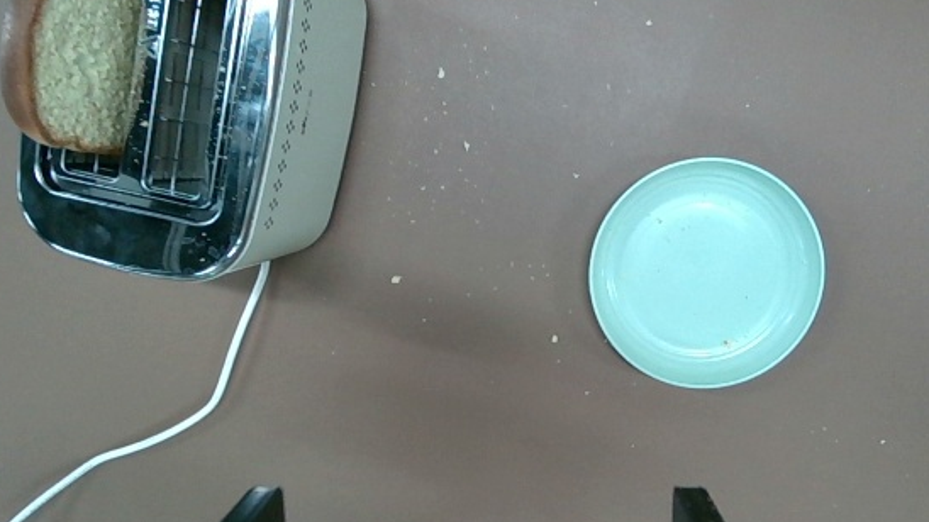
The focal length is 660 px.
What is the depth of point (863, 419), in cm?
58.8
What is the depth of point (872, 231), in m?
0.567
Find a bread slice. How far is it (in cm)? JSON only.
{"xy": [70, 33], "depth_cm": 36.5}
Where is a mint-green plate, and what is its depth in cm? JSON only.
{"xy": [707, 266], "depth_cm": 57.0}
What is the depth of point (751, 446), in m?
0.595
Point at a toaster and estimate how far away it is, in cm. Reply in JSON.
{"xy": [221, 185], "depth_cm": 40.1}
